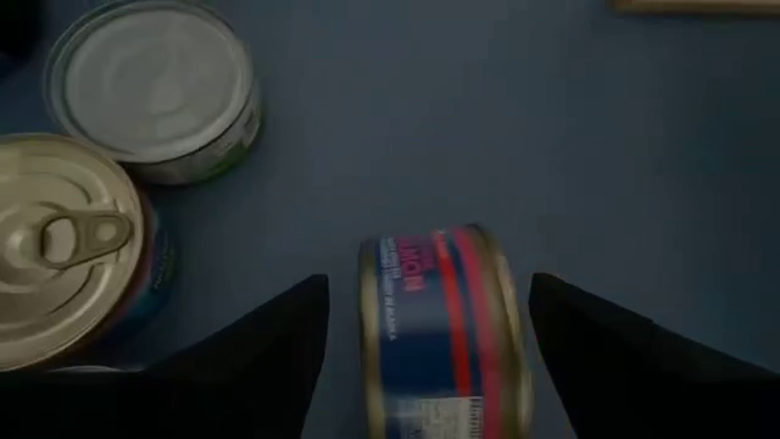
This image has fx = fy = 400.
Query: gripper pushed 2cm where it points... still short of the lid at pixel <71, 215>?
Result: Yes
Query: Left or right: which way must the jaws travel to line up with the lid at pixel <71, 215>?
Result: left
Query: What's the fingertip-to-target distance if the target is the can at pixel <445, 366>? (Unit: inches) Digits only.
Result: 0.8
